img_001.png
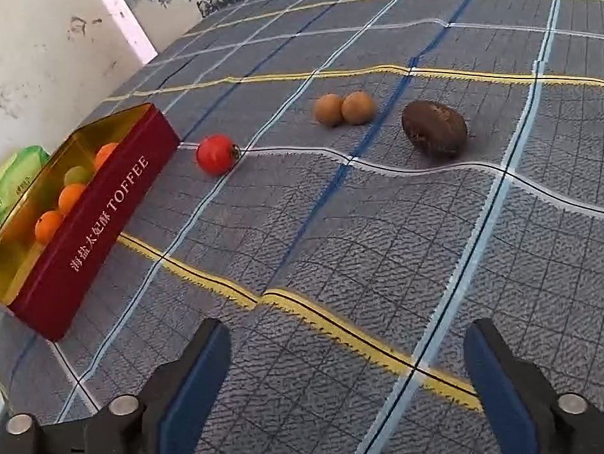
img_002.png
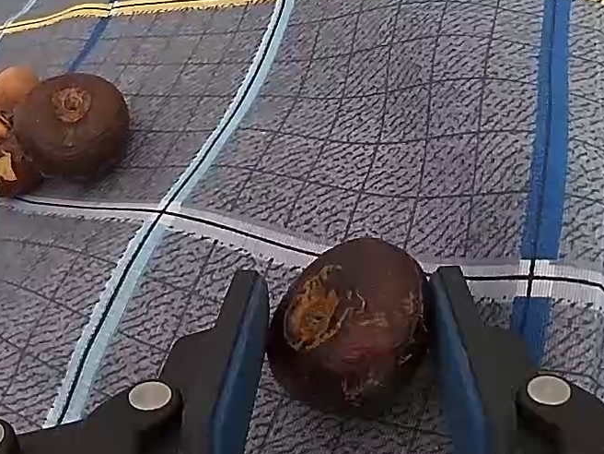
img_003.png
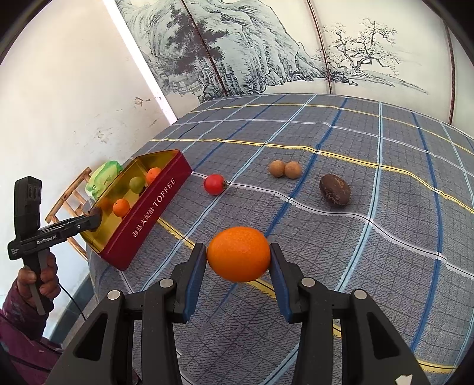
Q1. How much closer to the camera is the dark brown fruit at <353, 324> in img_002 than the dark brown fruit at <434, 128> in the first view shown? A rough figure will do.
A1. 12 cm

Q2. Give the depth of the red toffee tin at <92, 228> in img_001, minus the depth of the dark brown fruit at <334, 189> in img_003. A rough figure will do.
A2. 10 cm

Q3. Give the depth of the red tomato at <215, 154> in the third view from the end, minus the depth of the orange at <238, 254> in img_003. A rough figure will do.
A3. 19 cm

